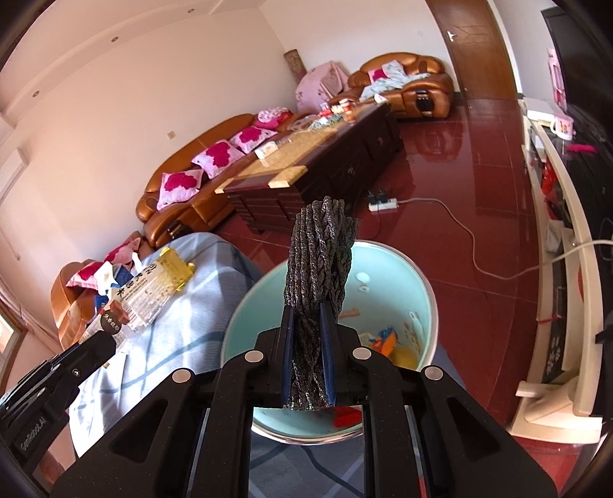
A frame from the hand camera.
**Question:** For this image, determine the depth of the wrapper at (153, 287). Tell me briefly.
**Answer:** Maybe 14.5 cm.

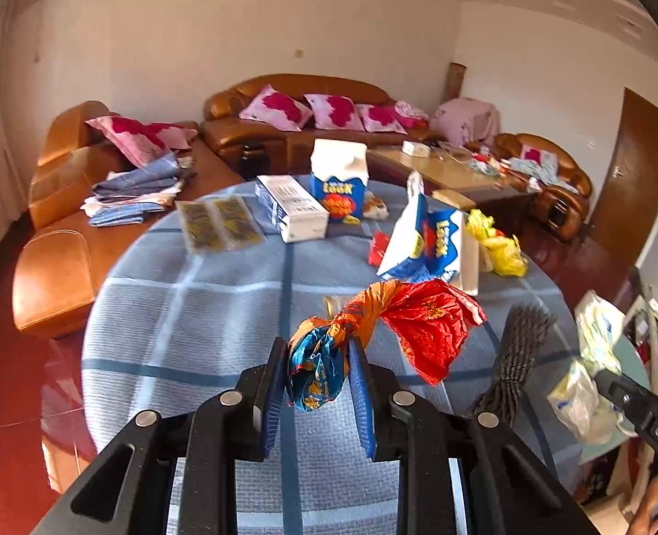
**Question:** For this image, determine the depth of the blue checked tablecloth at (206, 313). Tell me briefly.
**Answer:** Maybe 23.5 cm.

